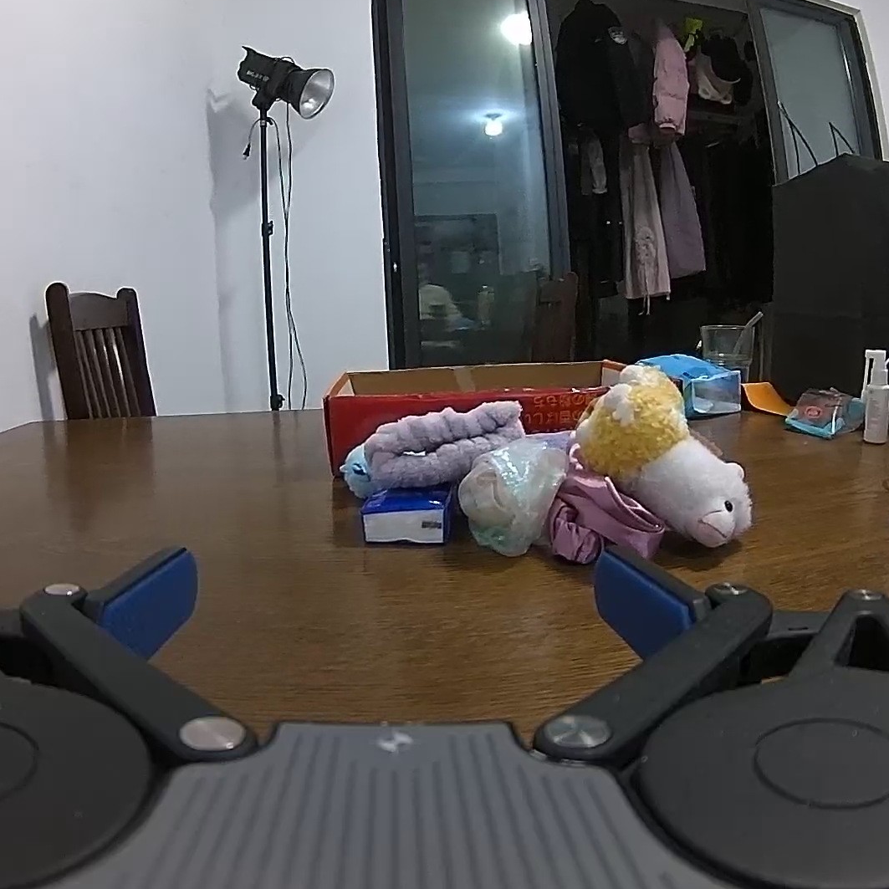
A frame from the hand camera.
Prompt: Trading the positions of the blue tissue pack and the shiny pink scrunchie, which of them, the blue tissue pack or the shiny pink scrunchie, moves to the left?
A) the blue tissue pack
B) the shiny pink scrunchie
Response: B

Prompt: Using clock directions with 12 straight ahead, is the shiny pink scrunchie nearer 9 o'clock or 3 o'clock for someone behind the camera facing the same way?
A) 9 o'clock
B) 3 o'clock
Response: B

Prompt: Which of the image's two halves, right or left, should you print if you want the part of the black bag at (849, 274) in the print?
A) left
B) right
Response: B

